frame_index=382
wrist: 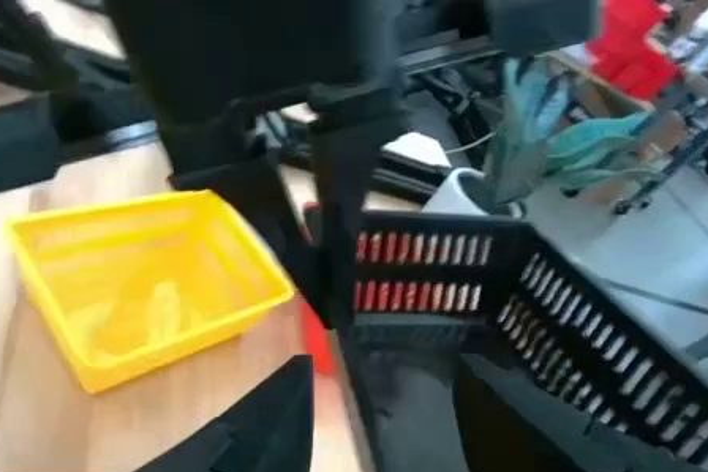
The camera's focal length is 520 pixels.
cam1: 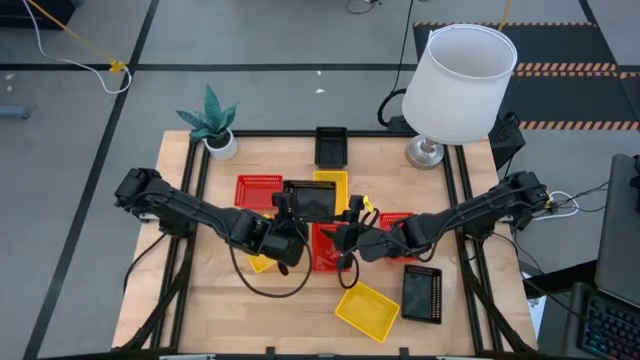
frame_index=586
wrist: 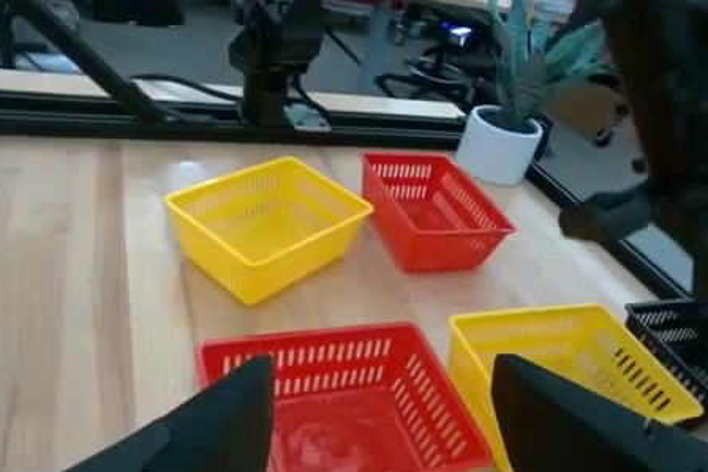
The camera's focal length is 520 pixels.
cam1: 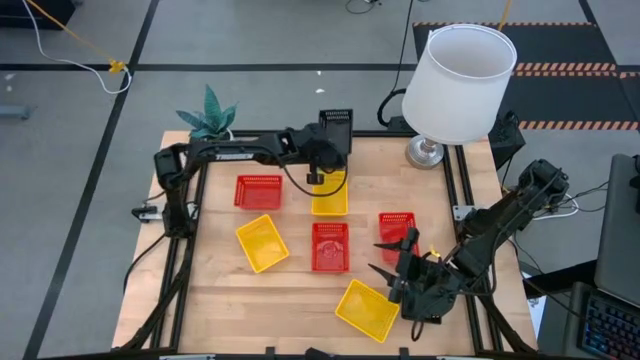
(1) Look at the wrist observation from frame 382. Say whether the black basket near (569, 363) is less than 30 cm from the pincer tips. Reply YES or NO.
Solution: YES.
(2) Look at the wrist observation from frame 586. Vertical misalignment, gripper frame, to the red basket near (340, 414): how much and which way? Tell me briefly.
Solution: 14.9 cm down relative to the gripper axis.
